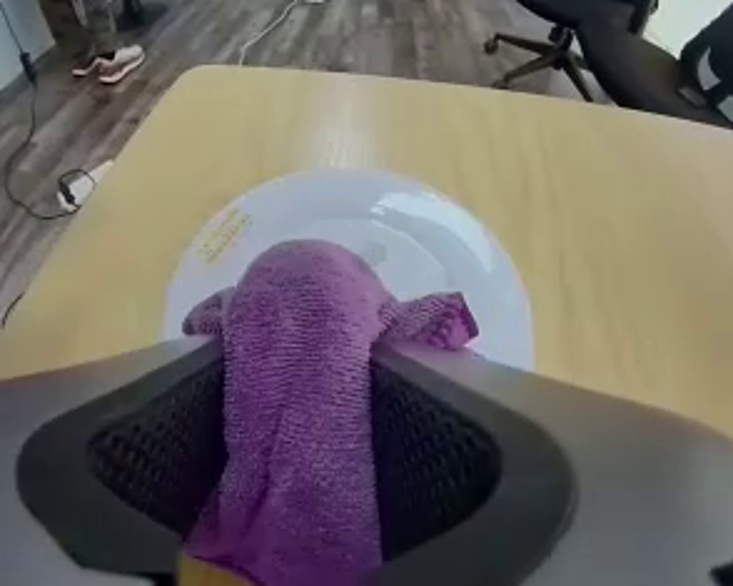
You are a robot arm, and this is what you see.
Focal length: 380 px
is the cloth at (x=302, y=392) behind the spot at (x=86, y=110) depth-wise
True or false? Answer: false
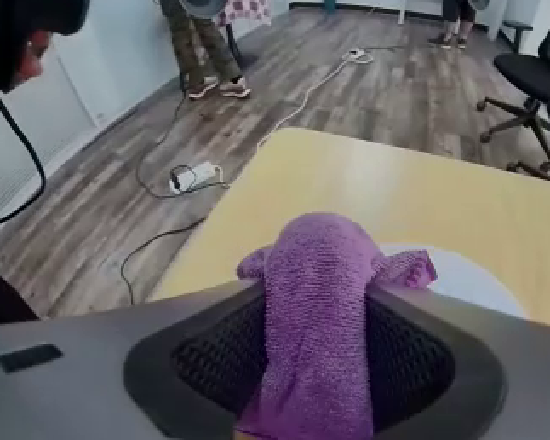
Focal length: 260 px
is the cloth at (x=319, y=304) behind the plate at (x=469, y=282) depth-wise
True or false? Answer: false
